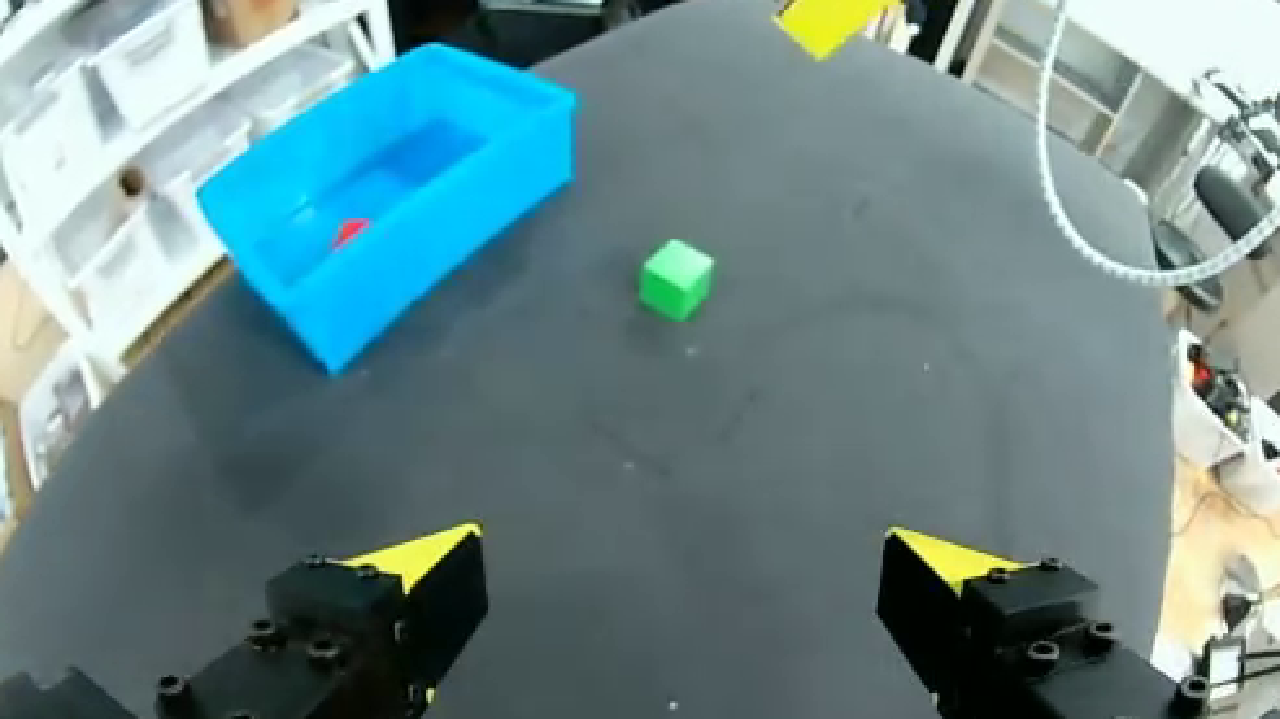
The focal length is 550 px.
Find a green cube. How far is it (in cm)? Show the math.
Pixel: (673, 284)
Opposite edges: (657, 312), (693, 249)
Span in pixels = sqrt((693 - 657)^2 + (312 - 249)^2) = 73 px
Real span ≈ 4.2 cm
Depth = focal length * real span / span in pixels = 550 * 4.2 / 73 = 31.6 cm
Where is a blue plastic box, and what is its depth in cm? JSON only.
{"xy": [380, 190], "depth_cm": 35.8}
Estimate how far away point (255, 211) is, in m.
0.30
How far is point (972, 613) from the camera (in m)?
0.07
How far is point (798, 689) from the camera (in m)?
0.21
